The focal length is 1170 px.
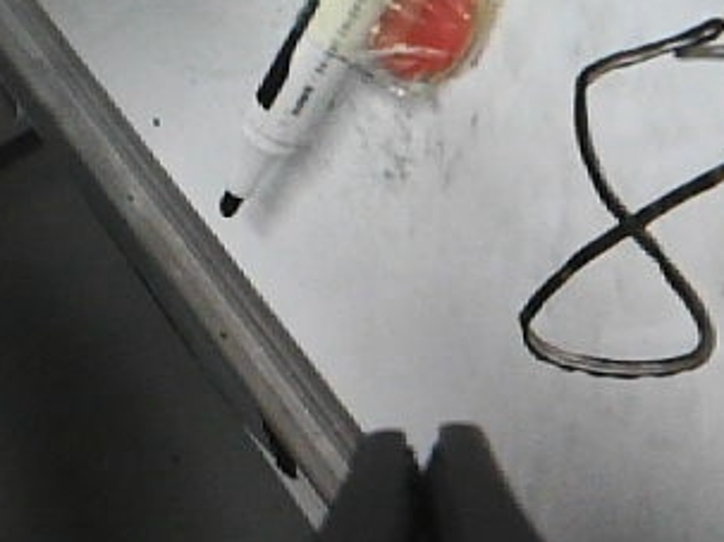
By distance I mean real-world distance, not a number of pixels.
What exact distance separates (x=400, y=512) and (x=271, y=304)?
204 millimetres

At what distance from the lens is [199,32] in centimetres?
30.1

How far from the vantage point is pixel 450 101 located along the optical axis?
25.2 centimetres

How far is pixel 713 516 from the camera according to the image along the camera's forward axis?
0.738 feet

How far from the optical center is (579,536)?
0.24 metres

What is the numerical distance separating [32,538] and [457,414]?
3.329ft

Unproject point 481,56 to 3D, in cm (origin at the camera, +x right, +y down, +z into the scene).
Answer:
(2.5, -4.6, 24.5)

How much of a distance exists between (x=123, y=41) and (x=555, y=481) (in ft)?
0.55

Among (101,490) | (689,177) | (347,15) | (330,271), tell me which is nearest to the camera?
(689,177)

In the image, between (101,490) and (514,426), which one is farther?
(101,490)

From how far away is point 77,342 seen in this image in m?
1.27

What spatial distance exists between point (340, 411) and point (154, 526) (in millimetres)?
931

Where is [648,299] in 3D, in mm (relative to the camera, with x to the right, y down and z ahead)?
(56, 6, 227)

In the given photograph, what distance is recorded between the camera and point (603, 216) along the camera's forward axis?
0.758ft

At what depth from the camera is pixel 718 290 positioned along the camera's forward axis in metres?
0.22

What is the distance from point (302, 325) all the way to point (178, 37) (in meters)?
0.08

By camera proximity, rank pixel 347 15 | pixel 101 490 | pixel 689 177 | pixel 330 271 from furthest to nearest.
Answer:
pixel 101 490, pixel 330 271, pixel 347 15, pixel 689 177

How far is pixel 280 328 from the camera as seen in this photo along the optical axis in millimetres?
296

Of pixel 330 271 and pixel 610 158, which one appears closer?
pixel 610 158

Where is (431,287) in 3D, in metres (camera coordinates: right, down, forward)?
(0.016, 0.004, 0.262)

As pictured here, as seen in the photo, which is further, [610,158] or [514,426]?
[514,426]

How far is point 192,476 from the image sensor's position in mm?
1180

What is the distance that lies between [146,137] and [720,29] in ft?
0.55
